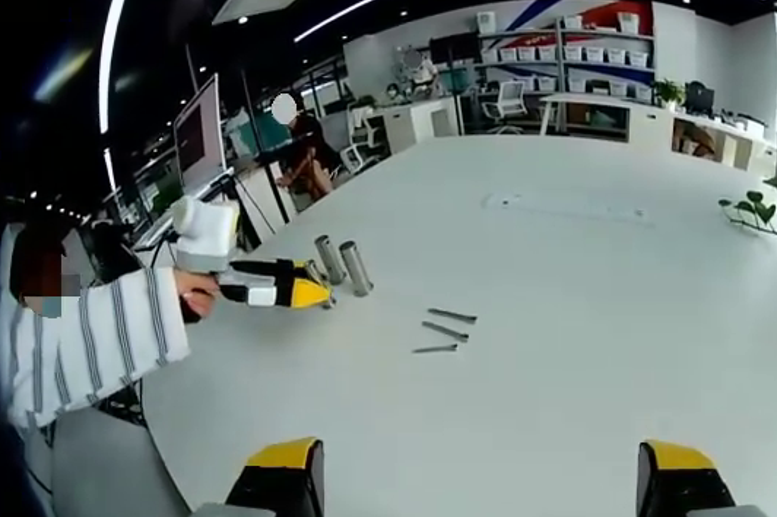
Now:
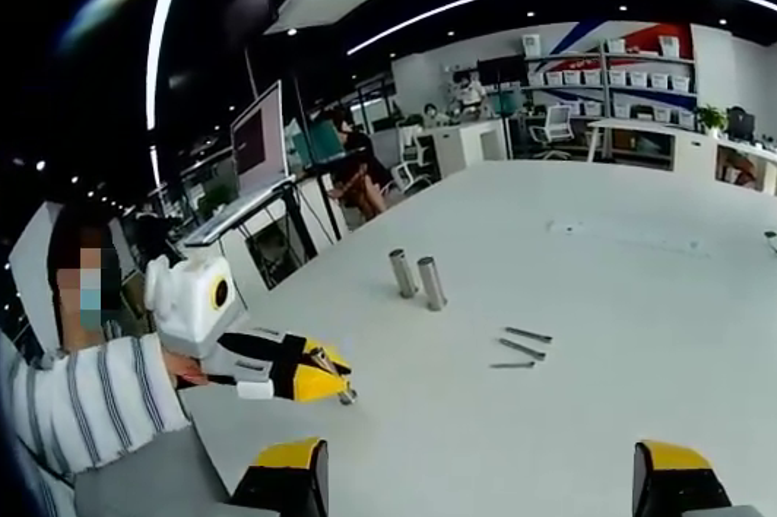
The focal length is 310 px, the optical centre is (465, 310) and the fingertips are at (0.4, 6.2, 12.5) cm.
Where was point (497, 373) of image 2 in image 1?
[417, 358]
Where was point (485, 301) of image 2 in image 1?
[414, 283]
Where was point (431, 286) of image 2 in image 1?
[355, 271]
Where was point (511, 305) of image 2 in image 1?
[441, 286]
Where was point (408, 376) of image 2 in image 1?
[330, 365]
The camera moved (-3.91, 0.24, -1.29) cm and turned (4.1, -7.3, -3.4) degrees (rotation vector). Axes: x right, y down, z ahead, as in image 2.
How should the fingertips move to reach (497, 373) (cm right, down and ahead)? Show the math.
Match in image 1: (417, 358)
Lens distortion: small
With the camera's turn undone = (417, 358) rotated by (-4.1, 7.3, 3.4) degrees = (453, 379)
Shift in x = 453 − 497 = -44 px
Pixels from centre = 453 − 465 = -12 px
Depth = (focal length × move right − pixels from centre × move ahead) ÷ shift = (310 × (-3.91) − (-12) × (-1.29)) ÷ (-44) = (-1212.1 − 15.48) ÷ (-44) = -1227.58 ÷ (-44) = 27.9 cm
Right of the camera ≈ 2.9 cm
Down from the camera ≈ 5.9 cm
From the fingertips = (right, down, depth) − fingertips = (2.9, 5.9, 27.9) − (0.4, 6.2, 12.5) = (2.5, -0.3, 15.4) cm
If I closed now, would that point be between the fingertips? no
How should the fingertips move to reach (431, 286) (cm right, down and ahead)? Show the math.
Match in image 1: (355, 271)
Lens distortion: too large to triangulate
Depth ≈ 36.0 cm
Right of the camera = (x − centre x) × depth ÷ focal length = (431 − 465) × 36.0 ÷ 310 = -3.9 cm
Down from the camera = (y − centre y) × depth ÷ focal length = (286 − 310) × 36.0 ÷ 310 = -2.8 cm
From the fingertips = (right, down, depth) − fingertips = (-3.9, -2.8, 36.0) − (0.4, 6.2, 12.5) = (-4.3, -9.0, 23.5) cm
If I closed now, would that point be between the fingertips? no
